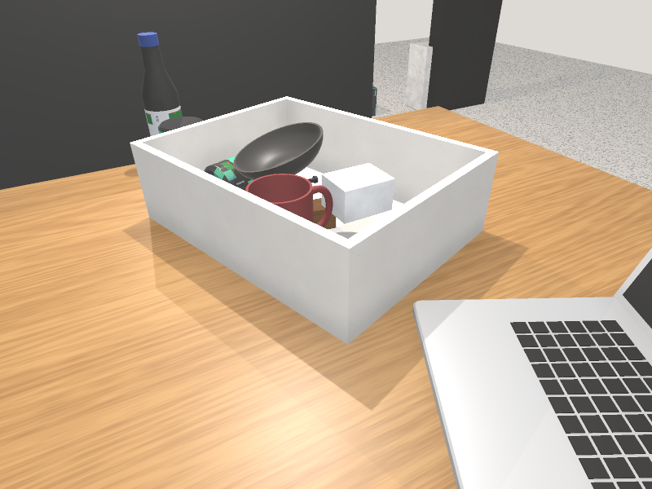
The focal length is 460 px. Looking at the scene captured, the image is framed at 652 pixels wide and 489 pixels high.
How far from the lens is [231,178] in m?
0.66

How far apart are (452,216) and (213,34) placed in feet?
2.84

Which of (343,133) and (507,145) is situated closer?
(343,133)

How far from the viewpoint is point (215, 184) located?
1.715 ft

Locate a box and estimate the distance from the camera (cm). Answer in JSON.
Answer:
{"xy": [359, 191], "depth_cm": 59.0}

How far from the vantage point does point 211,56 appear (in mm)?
1151

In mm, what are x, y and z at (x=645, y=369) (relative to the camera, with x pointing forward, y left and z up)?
(425, -297, -117)

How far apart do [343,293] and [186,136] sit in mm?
393

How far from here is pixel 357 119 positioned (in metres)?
0.71

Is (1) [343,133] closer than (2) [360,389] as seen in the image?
No

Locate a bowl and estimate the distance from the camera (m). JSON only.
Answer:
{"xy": [280, 151], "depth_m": 0.698}

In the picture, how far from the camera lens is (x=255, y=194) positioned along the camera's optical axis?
580mm

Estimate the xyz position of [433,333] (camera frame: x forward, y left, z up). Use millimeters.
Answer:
(469, -111, -92)

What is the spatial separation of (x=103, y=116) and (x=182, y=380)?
0.89 m

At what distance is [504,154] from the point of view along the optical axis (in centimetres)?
89.0

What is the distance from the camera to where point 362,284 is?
450 millimetres

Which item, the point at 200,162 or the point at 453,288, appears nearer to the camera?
the point at 453,288

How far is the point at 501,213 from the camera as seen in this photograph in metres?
0.70

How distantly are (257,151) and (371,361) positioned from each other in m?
0.38
